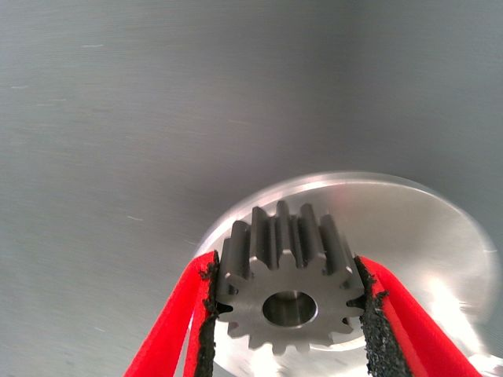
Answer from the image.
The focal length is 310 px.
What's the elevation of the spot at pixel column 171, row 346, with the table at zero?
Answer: Relative to the table, the height of the spot at pixel column 171, row 346 is 6.0 centimeters.
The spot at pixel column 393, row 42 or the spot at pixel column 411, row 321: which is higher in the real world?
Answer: The one that's higher is the spot at pixel column 411, row 321.
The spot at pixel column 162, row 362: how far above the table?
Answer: Measured up from the table, the spot at pixel column 162, row 362 is at 6.4 centimeters.
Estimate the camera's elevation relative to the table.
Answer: The lens's height over the table is 9.9 centimeters.
